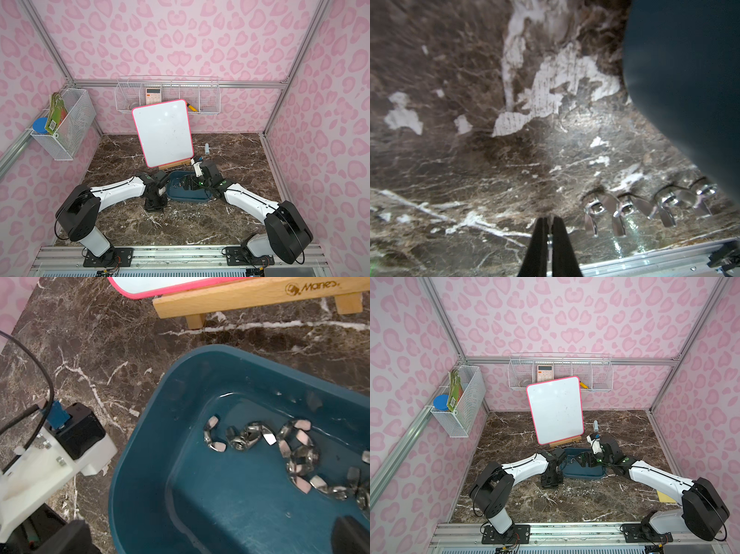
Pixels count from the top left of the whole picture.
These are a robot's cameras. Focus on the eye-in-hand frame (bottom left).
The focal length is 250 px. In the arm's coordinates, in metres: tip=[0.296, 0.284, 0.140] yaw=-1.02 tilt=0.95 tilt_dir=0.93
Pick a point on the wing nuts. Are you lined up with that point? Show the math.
Wing nuts: pixel (301, 461)
Where the gripper would land, going straight down: (280, 519)
Offset right in the image ≈ 0.022 m
Offset up in the image ≈ 0.040 m
Image right, in the arm's axes = (cos(yaw), sin(yaw)) = (cos(-1.02), sin(-1.02)) = (0.523, -0.852)
Image up, in the arm's axes = (-sin(yaw), cos(yaw)) = (0.852, 0.523)
Move = offset right * image right + offset up * image up = 0.022 * (0.523, -0.852) + 0.040 * (0.852, 0.523) = (0.046, 0.002) m
Goal = tip + move = (0.296, 0.284) + (0.046, 0.002) = (0.342, 0.286) m
Length of the move = sqrt(0.046^2 + 0.002^2) = 0.046 m
Lined up (within 0.02 m)? 0.046 >= 0.02, so no
